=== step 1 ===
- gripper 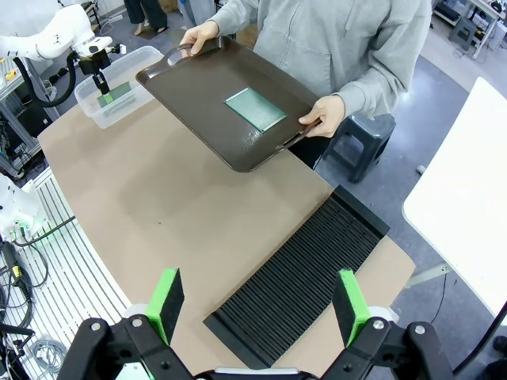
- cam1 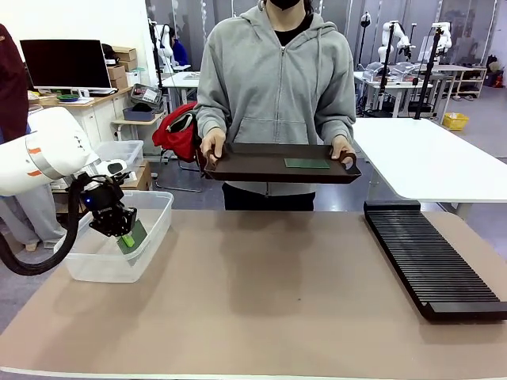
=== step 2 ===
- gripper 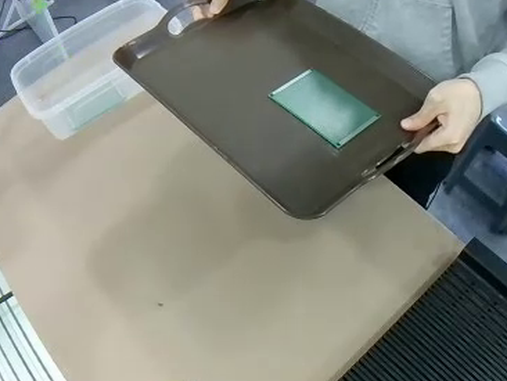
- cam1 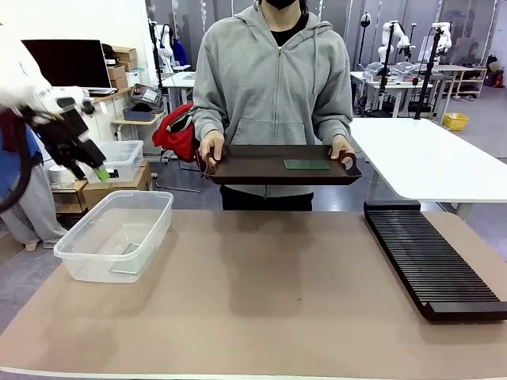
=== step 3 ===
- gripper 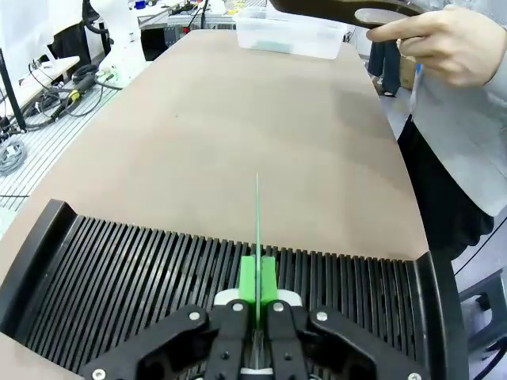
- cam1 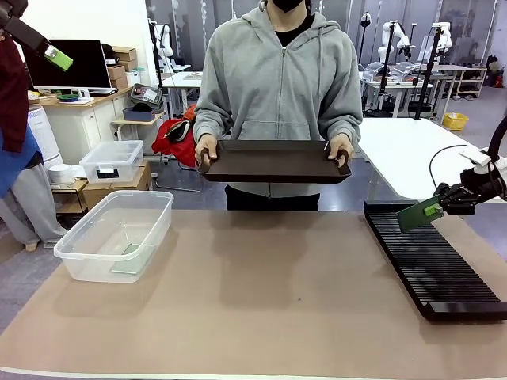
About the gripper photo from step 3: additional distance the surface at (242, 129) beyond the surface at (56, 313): 0.8 ft
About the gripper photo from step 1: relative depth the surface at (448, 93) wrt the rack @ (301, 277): 5.4 ft
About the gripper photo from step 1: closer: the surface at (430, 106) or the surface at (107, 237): the surface at (107, 237)
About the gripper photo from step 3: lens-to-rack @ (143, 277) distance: 0.9 ft
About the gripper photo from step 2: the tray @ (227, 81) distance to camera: 2.2 ft
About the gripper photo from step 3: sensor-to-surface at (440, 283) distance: 0.8 ft
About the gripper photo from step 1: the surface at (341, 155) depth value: 5.9 ft
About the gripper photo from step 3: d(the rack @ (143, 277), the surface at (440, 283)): 1.0 ft
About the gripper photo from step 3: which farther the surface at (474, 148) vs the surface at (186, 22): the surface at (186, 22)
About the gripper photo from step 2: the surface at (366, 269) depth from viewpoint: 2.4 ft
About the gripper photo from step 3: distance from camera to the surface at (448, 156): 1.3 ft
